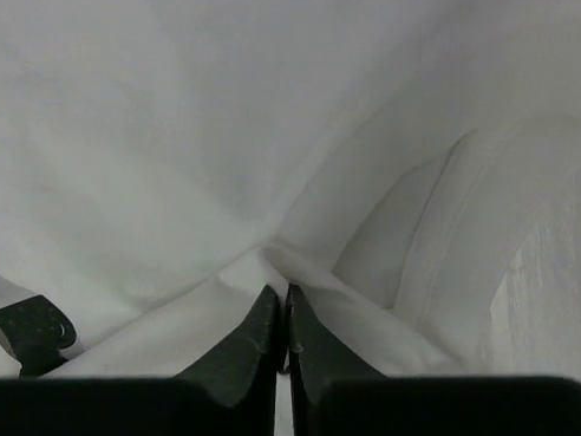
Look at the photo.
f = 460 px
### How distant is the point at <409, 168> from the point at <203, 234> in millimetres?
71

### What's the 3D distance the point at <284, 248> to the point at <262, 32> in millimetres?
65

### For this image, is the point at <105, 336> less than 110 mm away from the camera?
no

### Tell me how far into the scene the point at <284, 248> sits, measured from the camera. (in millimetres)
150

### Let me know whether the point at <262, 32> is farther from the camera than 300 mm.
no

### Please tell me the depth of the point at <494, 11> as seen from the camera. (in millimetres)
116

